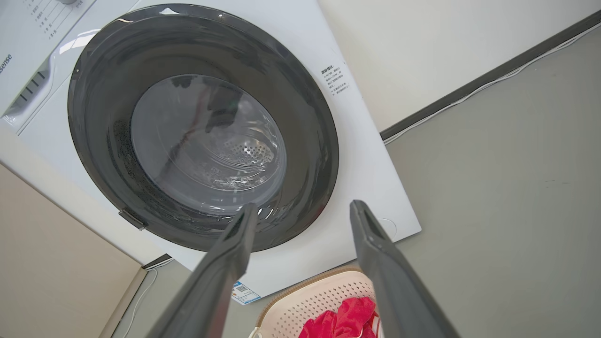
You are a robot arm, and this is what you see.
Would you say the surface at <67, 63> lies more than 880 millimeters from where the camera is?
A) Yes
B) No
B)

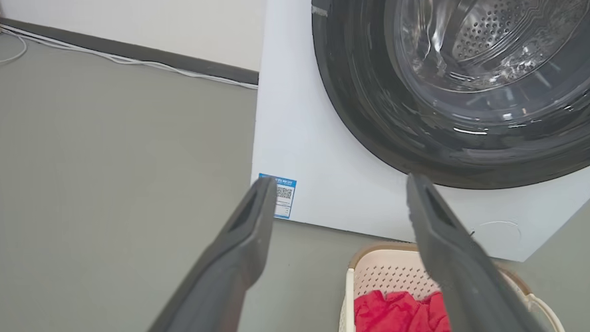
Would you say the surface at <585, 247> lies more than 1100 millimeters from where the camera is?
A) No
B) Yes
A)

